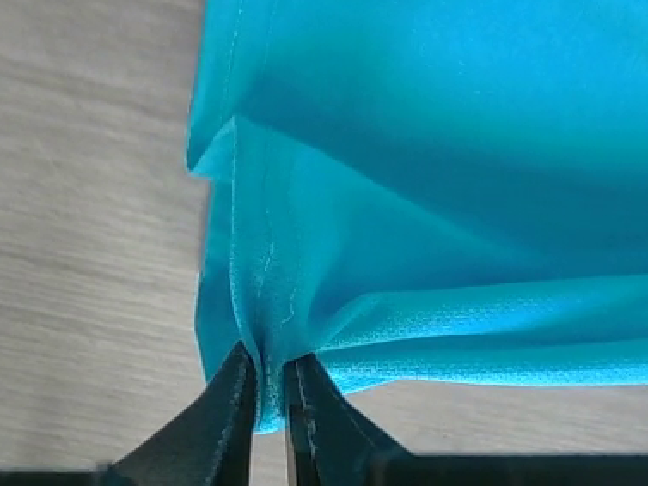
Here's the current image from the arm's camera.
> distance the point at x=83, y=378 and the point at x=179, y=170
Measure in millimetres. Just the number.
106
> distance the point at x=91, y=390 and the point at x=373, y=165
Measure in millimetres. Just the number.
148
> distance the point at x=134, y=265 and the point at x=506, y=220
Measure in millimetres. Just the number.
120
